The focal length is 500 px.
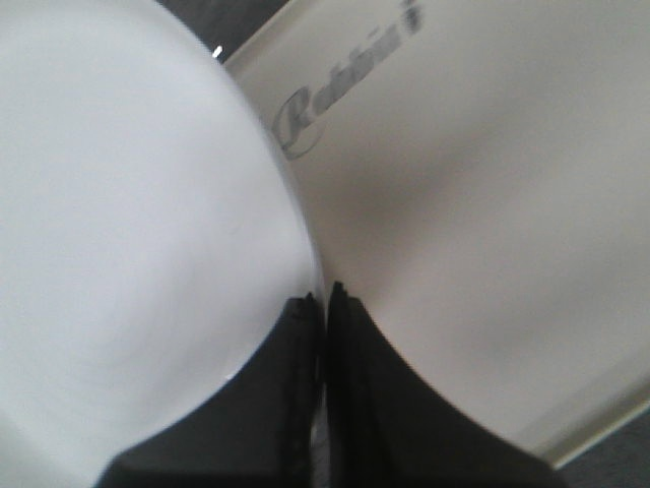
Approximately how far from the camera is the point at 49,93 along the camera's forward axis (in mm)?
150

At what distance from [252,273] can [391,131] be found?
0.148m

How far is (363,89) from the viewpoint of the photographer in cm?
27.1

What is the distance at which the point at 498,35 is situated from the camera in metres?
0.253

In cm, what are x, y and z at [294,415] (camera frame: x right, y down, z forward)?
(-0.4, 2.7, 7.0)

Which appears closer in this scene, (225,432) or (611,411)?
(225,432)

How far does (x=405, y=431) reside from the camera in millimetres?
67

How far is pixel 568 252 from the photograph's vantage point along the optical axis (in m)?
0.233

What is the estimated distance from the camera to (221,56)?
0.299 m

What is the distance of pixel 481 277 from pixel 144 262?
16.1 cm

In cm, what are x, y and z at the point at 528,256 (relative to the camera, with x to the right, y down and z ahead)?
(9.6, 1.7, 23.8)

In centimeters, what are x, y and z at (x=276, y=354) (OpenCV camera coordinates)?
(-0.9, 2.4, 9.1)

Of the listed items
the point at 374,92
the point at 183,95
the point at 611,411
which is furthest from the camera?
the point at 374,92

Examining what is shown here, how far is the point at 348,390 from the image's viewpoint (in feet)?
0.286

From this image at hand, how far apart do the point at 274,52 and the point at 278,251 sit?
0.590ft

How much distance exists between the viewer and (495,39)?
25.4 centimetres

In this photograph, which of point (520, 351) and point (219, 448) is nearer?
point (219, 448)

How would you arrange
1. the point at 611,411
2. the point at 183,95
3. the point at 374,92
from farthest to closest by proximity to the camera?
the point at 374,92
the point at 611,411
the point at 183,95

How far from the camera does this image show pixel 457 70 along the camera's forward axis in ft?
0.848

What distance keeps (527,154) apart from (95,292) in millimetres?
199

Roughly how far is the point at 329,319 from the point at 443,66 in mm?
189

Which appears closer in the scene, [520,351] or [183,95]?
[183,95]

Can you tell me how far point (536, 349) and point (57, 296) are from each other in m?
0.202
